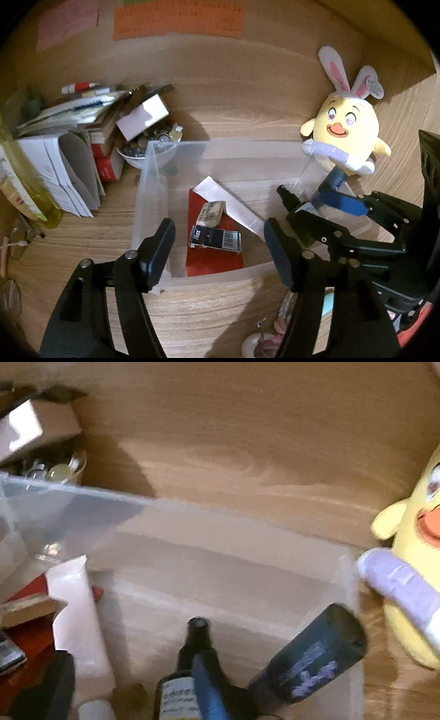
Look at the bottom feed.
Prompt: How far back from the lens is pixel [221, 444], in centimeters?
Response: approximately 29.7 cm

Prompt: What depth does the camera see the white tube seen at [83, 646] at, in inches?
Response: approximately 6.9 in

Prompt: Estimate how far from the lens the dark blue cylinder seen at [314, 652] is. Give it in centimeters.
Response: approximately 12.3 cm

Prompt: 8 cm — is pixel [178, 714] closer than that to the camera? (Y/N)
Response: N

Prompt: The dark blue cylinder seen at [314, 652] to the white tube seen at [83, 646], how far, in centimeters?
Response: approximately 13.1 cm

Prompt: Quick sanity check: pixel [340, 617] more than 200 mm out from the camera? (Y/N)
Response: N

